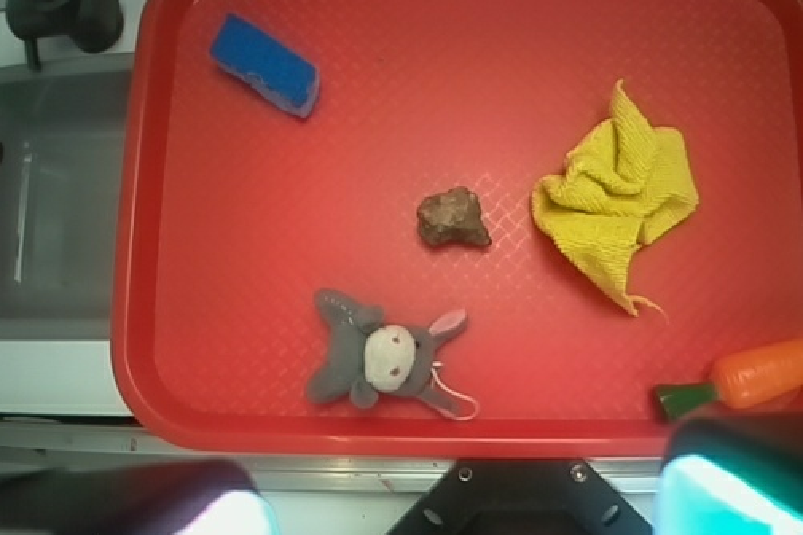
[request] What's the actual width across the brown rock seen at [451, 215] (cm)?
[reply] A gripper closing on the brown rock seen at [451, 215] needs an opening of about 3.5cm.
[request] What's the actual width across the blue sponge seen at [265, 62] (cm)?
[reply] A gripper closing on the blue sponge seen at [265, 62] needs an opening of about 3.0cm.
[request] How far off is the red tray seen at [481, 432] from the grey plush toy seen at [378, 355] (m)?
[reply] As the crow flies, the grey plush toy seen at [378, 355] to the red tray seen at [481, 432] is 0.072m.
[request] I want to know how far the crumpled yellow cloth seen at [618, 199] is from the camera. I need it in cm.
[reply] The distance from the camera to the crumpled yellow cloth seen at [618, 199] is 27.6cm.
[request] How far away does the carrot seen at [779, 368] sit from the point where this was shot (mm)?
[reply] The distance from the camera to the carrot seen at [779, 368] is 272mm.
